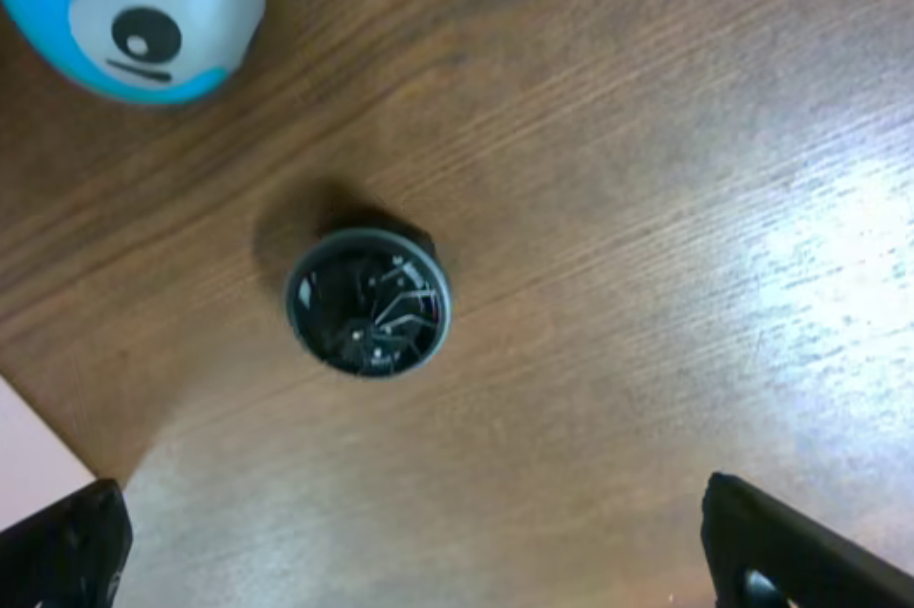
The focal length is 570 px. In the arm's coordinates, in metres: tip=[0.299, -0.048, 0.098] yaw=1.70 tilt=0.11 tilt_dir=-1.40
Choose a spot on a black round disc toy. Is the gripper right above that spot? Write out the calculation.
Black round disc toy: at (367, 290)
Where the gripper would land: (432, 300)
Gap right in the picture ≈ -0.020 m
Gap up in the picture ≈ 0.003 m
Picture right, in the arm's axes = (cos(yaw), sin(yaw)) = (cos(1.70), sin(1.70)) = (-0.129, 0.992)
Picture up, in the arm's axes = (-sin(yaw), cos(yaw)) = (-0.992, -0.129)
Move = gap right × picture right + gap up × picture up = -0.020 × (-0.129, 0.992) + 0.003 × (-0.992, -0.129) = (0.000, -0.020) m
Target = tip + move = (0.299, -0.048) + (0.000, -0.020) = (0.299, -0.068) m
Distance to move = √(0.000² + (-0.020)²) = 0.02000 m
Lined up (within 0.02 m)? 0.02000 ≥ 0.02, so no
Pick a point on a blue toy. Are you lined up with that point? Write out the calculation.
Blue toy: at (148, 46)
Where the gripper would land: (432, 300)
Gap right in the picture ≈ -0.061 m
Gap up in the picture ≈ 0.071 m
Picture right, in the arm's axes = (cos(yaw), sin(yaw)) = (cos(1.70), sin(1.70)) = (-0.129, 0.992)
Picture up, in the arm's axes = (-sin(yaw), cos(yaw)) = (-0.992, -0.129)
Move = gap right × picture right + gap up × picture up = -0.061 × (-0.129, 0.992) + 0.071 × (-0.992, -0.129) = (-0.063, -0.070) m
Target = tip + move = (0.299, -0.048) + (-0.063, -0.070) = (0.236, -0.118) m
Distance to move = √((-0.063)² + (-0.070)²) = 0.094 m
Lined up (within 0.02 m)? 0.094 ≥ 0.02, so no
